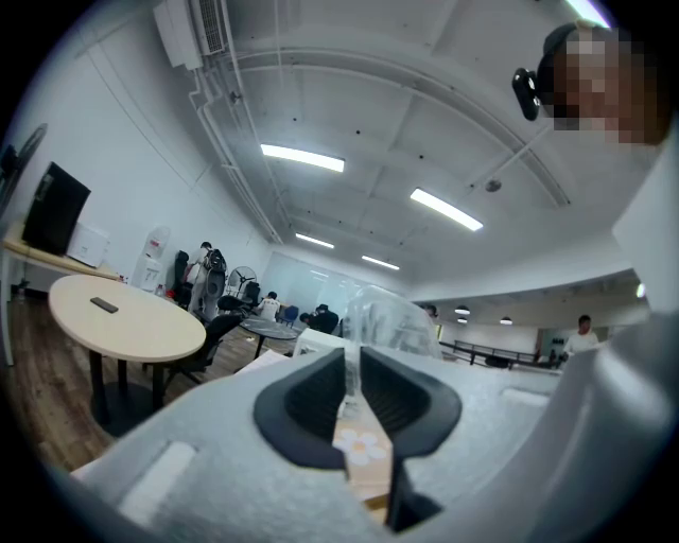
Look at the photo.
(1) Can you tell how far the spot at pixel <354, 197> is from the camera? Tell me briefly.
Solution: Depth: 3.6 metres.
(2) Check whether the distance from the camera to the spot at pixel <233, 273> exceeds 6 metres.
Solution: no
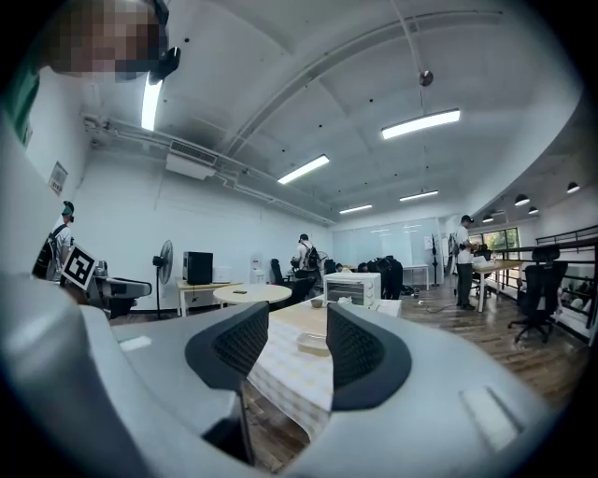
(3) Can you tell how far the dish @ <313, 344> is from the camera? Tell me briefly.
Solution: Depth: 0.6 metres.
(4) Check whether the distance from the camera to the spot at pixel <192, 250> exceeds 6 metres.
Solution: no
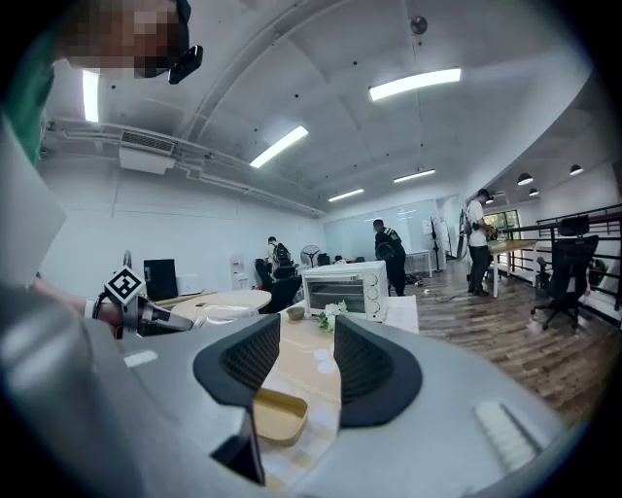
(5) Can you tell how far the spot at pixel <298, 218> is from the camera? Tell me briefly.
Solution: Depth: 5.2 metres.
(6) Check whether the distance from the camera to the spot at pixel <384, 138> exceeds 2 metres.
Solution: yes
